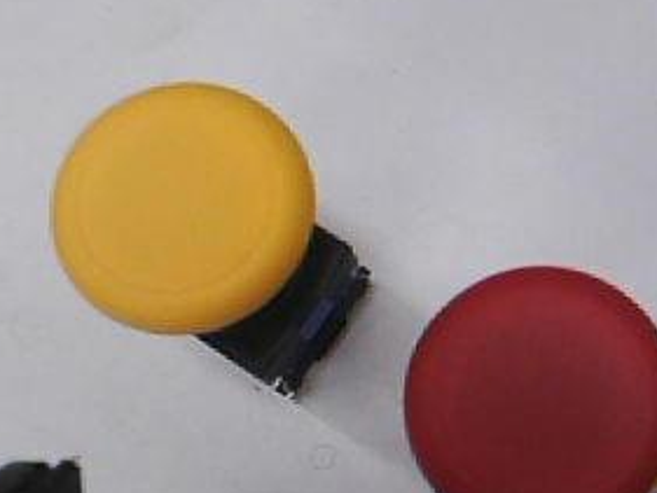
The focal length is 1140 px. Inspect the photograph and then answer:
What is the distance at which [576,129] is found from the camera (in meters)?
0.243

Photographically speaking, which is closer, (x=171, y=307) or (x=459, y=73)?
(x=171, y=307)

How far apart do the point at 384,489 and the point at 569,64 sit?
10.0 cm

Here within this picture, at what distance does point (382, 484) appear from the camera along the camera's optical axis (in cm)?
23.0

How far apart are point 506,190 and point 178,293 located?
9.6 centimetres

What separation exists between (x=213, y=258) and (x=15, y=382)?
94 millimetres

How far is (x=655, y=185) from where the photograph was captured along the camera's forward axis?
0.780 feet

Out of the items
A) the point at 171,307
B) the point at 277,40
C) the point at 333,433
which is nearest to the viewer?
the point at 171,307

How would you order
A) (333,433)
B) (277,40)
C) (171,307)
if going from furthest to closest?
(277,40) → (333,433) → (171,307)

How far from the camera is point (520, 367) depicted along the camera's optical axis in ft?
0.519

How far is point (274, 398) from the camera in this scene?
0.238m

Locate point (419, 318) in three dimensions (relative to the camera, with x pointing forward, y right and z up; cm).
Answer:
(23.7, 1.9, -1.5)

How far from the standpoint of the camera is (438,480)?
157 millimetres

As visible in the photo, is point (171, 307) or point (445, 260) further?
point (445, 260)

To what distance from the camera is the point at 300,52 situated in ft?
0.840

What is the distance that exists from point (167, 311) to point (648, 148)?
0.120m

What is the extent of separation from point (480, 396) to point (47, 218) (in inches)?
5.04

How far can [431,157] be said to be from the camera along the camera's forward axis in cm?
24.6

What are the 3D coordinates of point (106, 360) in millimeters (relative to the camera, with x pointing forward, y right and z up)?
(244, -46, -24)

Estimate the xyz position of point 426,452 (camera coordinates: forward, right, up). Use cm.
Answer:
(15.8, 1.4, -2.9)

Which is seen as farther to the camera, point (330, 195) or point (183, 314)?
point (330, 195)

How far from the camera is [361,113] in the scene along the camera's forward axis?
25.0cm

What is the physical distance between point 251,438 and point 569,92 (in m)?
0.100
